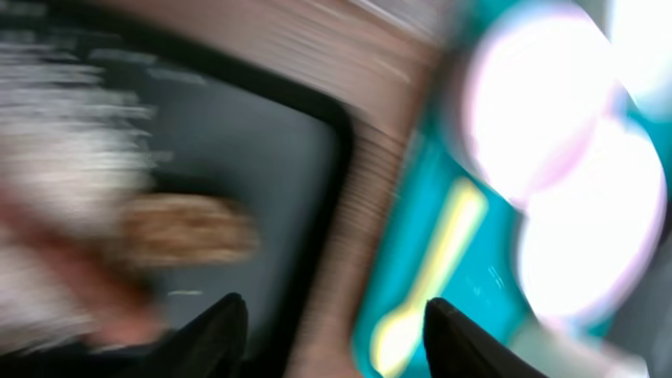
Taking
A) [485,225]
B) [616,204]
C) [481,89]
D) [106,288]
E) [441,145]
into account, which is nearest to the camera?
[106,288]

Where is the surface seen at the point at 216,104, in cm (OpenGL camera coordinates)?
(-6.5, 4.6, -18.2)

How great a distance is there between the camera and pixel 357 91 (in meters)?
0.212

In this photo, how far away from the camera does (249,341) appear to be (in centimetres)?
22.4

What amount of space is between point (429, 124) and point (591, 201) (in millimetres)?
201

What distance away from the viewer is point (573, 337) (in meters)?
0.316

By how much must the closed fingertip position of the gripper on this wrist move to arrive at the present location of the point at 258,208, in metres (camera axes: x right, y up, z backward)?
(-0.047, 0.023, -0.109)

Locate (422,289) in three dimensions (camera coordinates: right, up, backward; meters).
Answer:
(0.065, -0.076, -0.261)

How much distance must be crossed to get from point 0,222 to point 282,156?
0.437ft

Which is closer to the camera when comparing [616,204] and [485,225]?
[485,225]

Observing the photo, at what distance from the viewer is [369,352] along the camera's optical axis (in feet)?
0.844

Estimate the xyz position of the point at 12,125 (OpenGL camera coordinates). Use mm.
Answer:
(-147, 29, -152)

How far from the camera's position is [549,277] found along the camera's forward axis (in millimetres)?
322

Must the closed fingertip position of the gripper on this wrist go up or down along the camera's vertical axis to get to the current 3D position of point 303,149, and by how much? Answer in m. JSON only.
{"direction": "up", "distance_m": 0.058}

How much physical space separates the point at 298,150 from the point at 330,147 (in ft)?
0.066

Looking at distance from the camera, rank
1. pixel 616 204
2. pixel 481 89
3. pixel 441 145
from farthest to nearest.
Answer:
pixel 616 204 > pixel 441 145 > pixel 481 89

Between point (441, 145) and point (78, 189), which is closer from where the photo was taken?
point (78, 189)

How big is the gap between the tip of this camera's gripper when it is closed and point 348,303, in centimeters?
16.1

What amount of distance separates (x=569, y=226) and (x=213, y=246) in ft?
1.021

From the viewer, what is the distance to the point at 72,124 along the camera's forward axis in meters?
0.160

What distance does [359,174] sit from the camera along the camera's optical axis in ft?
0.743

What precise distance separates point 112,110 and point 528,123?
0.864 ft

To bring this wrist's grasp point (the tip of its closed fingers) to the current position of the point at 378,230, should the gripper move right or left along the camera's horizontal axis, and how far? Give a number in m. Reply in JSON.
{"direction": "right", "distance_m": 0.029}

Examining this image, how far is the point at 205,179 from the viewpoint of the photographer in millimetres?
189

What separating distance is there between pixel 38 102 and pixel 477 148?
23.1cm

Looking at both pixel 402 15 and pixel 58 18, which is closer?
pixel 58 18

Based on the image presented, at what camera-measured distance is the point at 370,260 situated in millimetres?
246
